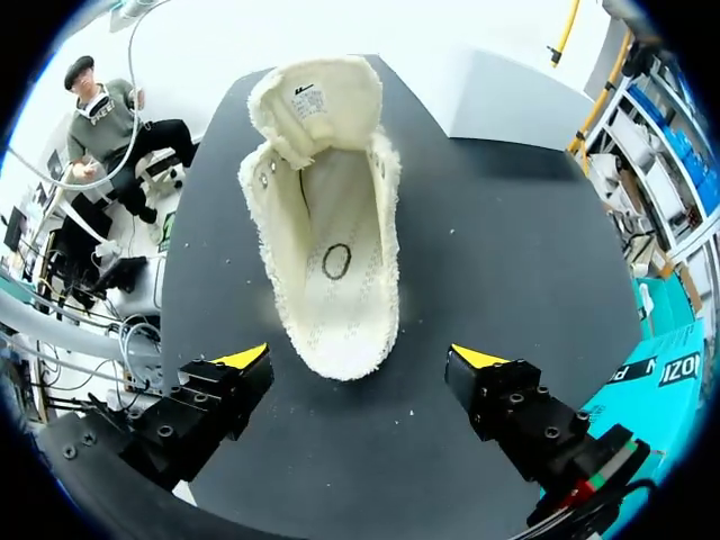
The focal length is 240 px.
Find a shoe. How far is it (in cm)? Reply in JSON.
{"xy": [326, 225], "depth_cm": 20.7}
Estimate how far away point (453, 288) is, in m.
0.197
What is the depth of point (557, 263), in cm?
20.6
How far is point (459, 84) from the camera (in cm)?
20.4
